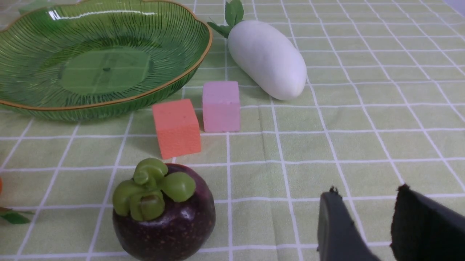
If this photo were rotated 180 degrees, which would then sit nearer the bottom edge, the mangosteen or the matte pink-red cube seen at (220, 96)?

the matte pink-red cube

A robot must reject the incorrect claim about distance to the camera. Which does it reject: the mangosteen is nearer or the matte pink-red cube seen at (220, 96) is nearer?

the matte pink-red cube is nearer

Were the two exactly the same model, which would appear bigger in this gripper's view, the matte pink-red cube seen at (220, 96) or the mangosteen?

the mangosteen

